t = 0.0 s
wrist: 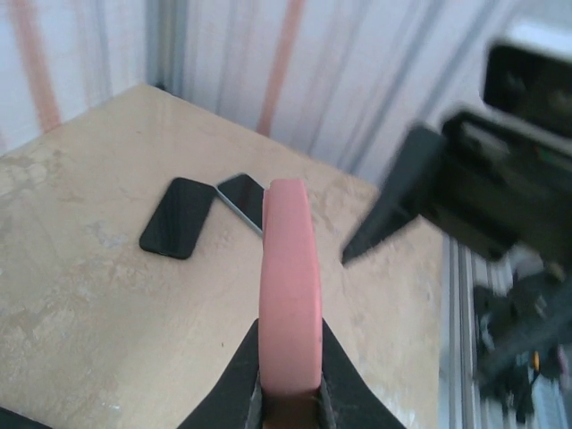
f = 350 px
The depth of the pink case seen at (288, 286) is 68 mm.
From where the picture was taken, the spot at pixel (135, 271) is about 448 mm away.
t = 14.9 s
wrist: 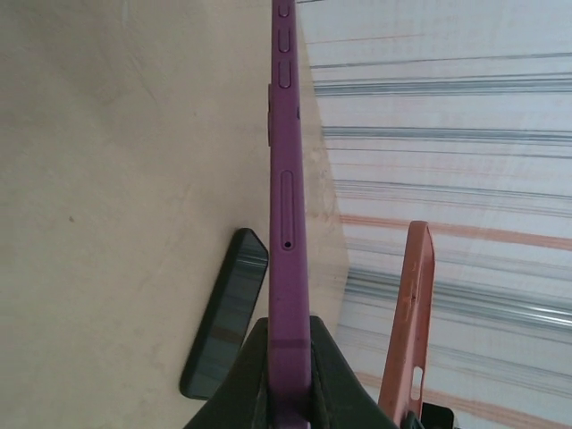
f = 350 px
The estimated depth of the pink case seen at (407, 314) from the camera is 201 mm.
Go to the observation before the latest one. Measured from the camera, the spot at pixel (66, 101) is 591 mm away.
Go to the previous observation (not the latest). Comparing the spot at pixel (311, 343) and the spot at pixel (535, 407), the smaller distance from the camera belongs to the spot at pixel (311, 343).
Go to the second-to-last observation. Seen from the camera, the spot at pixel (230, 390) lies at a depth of 62 mm.
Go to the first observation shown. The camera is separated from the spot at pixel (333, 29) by 629 mm.
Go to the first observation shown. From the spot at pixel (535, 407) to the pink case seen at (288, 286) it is 573 mm.
